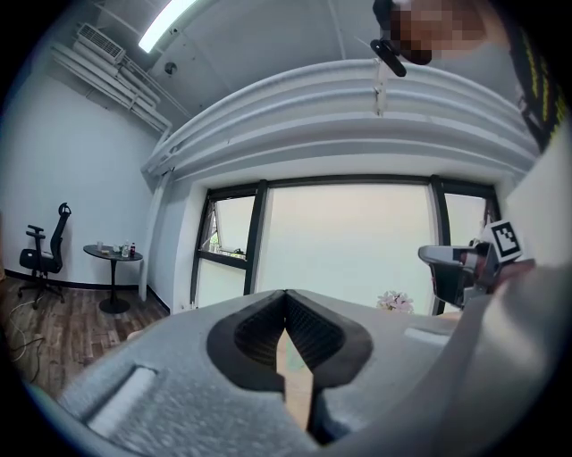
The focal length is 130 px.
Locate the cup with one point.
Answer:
(290, 358)

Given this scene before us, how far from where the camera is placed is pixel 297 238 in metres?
1.231

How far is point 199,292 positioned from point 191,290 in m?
0.109

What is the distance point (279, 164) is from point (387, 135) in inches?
35.81

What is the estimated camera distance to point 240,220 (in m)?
1.599

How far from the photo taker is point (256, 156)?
1163mm

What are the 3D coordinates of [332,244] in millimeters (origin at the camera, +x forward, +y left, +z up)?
(1107, -388, -144)

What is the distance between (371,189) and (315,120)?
75.0 cm

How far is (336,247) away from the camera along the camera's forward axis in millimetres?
1089

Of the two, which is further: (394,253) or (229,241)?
(229,241)

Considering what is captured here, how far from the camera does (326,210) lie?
1187 millimetres

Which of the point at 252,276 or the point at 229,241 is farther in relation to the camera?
the point at 229,241

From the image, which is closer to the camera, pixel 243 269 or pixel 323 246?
pixel 323 246

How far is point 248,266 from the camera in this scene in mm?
1226

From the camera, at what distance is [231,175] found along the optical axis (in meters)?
1.315

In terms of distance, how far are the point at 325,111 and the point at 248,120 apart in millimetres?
568

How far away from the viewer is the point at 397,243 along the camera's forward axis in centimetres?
91.8

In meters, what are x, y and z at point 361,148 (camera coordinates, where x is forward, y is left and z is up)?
(0.828, -0.539, 0.573)
